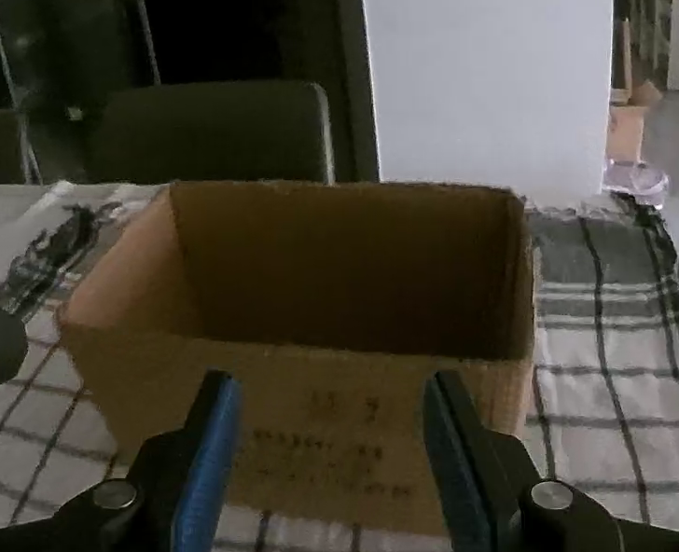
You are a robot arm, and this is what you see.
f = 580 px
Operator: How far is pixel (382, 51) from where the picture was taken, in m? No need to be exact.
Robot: 1.30
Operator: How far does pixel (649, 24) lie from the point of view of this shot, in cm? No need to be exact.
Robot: 299
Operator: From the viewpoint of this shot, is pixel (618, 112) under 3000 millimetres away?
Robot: Yes.
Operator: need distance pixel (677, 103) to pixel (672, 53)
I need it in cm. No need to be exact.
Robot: 33
